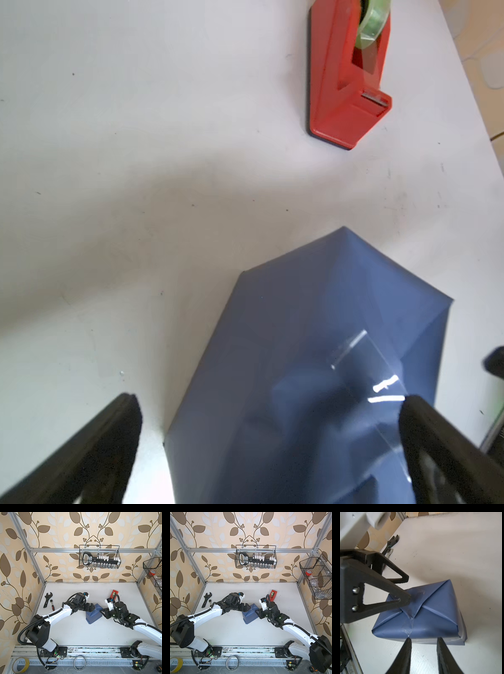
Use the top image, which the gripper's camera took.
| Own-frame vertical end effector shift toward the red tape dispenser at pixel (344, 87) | Up. |
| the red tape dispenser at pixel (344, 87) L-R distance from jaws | Right: 71 mm. |
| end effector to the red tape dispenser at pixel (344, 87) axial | 233 mm. |
